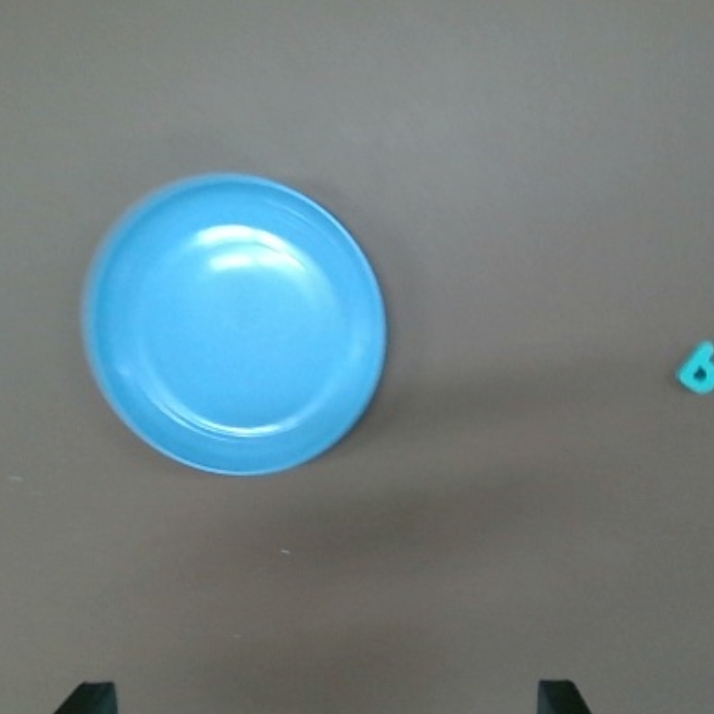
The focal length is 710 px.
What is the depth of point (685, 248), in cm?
47.7
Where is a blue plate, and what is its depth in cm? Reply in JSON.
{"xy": [235, 311], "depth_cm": 48.5}
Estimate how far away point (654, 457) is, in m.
0.511
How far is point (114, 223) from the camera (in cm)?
47.9
